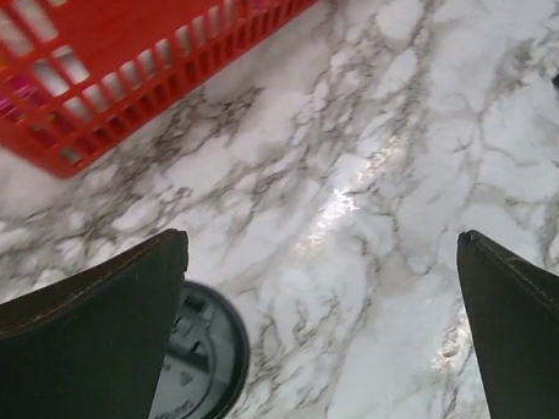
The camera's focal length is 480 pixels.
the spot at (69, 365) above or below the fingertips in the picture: below
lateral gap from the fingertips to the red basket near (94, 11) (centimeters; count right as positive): -13
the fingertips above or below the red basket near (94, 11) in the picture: below
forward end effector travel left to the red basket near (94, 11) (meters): 0.17
